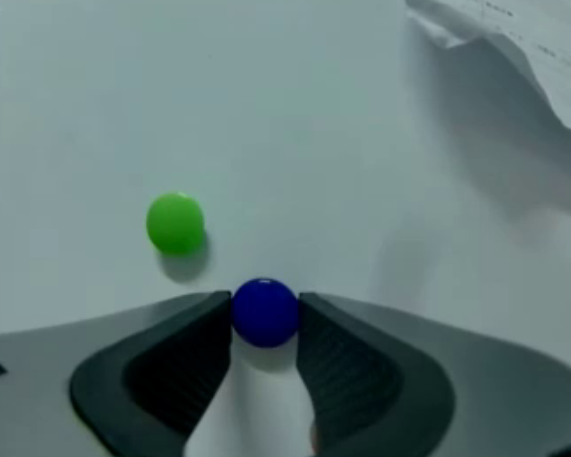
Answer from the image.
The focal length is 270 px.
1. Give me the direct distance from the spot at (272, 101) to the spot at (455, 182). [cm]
approx 9.2 cm
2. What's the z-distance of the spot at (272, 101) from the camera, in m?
Roughly 0.117 m from the viewpoint.
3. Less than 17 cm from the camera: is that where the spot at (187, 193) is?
Yes
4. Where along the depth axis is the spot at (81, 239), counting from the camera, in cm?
Depth: 13.3 cm.
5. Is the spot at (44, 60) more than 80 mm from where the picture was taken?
Yes
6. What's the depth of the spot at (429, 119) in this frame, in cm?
10.7 cm.
